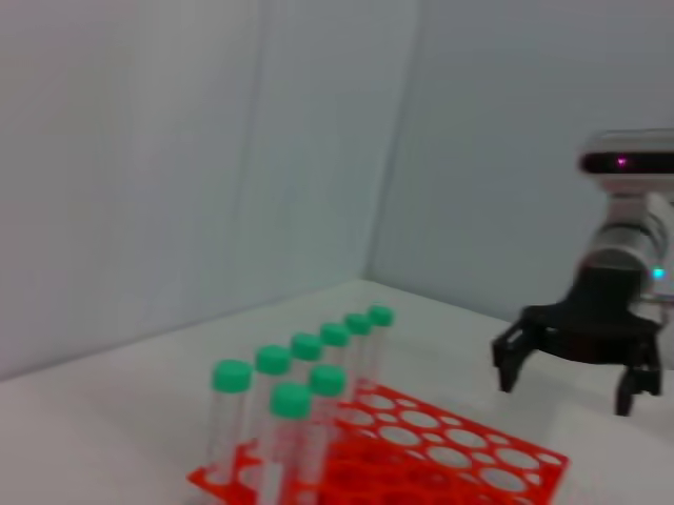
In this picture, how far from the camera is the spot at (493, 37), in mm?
943 millimeters
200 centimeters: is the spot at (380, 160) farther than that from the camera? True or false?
false
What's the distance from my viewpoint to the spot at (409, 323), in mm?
868 millimeters
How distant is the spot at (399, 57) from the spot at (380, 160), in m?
0.155 meters
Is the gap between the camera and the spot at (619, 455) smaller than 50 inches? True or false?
true
